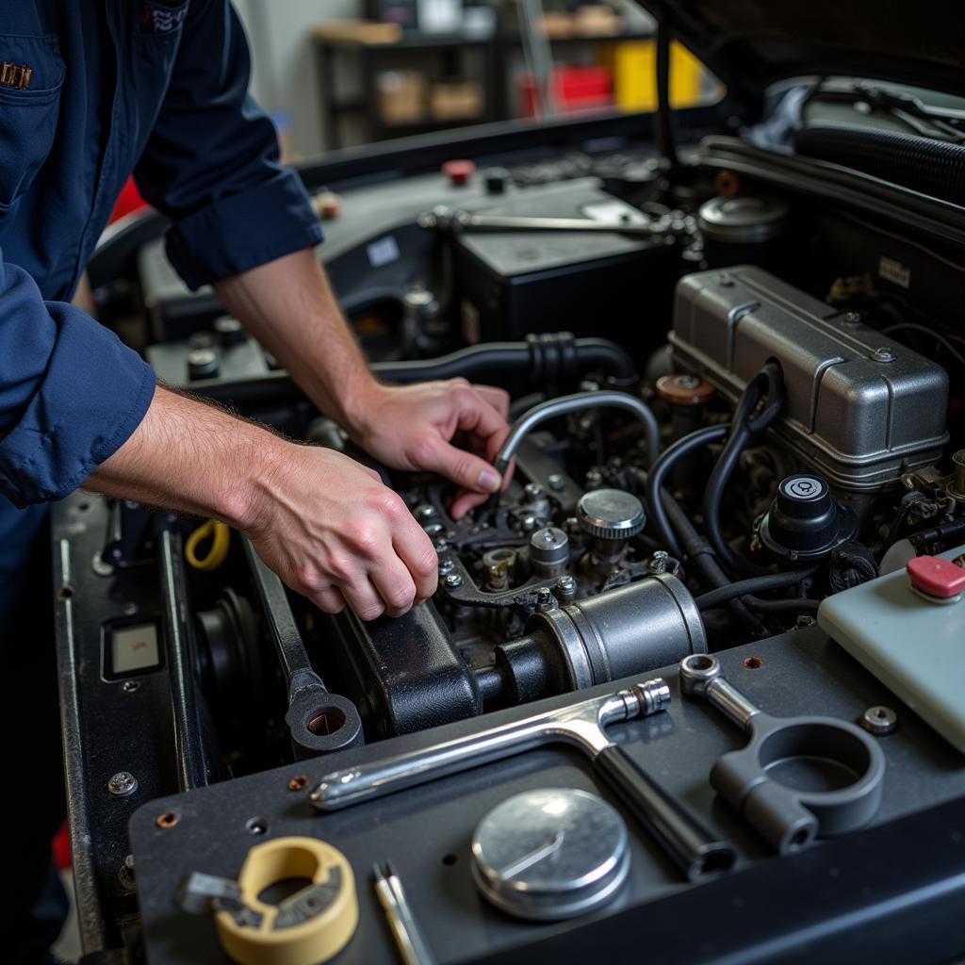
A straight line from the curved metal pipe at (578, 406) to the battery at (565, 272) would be 0.30m long.
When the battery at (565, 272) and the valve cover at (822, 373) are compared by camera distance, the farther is the battery.
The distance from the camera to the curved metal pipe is 1.39m.
